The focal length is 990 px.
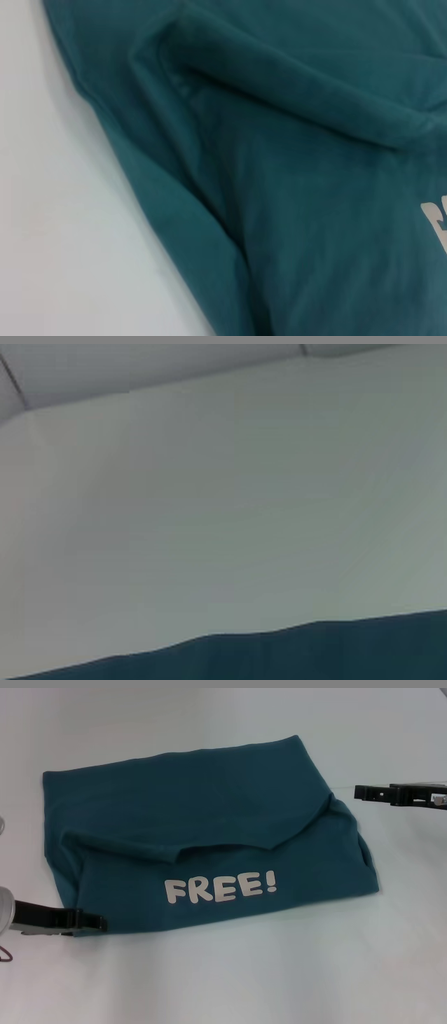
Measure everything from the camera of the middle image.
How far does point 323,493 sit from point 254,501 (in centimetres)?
6.0

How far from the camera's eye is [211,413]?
98.0cm

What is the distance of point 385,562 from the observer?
0.615 metres

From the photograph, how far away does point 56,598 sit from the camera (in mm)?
761

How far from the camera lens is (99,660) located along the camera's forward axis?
2.132ft

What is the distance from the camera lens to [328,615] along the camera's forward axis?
1.932 feet

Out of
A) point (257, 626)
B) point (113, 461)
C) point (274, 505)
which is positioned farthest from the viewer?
point (113, 461)

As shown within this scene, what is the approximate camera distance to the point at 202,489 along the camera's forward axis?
832 mm

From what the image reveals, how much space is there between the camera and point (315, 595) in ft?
2.020

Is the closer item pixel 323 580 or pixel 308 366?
pixel 323 580

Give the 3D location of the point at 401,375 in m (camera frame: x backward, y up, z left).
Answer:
(-0.873, 0.120, -0.157)

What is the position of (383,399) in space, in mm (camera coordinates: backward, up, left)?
(-846, 97, -137)

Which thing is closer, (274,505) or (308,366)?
(274,505)

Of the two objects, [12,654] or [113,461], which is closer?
[12,654]

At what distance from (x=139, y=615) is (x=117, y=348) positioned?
0.503 m

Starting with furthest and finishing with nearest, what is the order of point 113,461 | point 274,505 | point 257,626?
1. point 113,461
2. point 274,505
3. point 257,626

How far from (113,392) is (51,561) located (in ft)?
1.228

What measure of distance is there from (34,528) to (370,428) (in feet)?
1.020

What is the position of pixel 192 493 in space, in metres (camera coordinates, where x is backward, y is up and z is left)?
(-0.833, 0.015, 0.025)

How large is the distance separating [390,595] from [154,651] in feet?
0.512

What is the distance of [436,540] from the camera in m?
0.614

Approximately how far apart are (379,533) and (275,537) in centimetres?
8.4

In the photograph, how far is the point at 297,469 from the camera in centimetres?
79.3
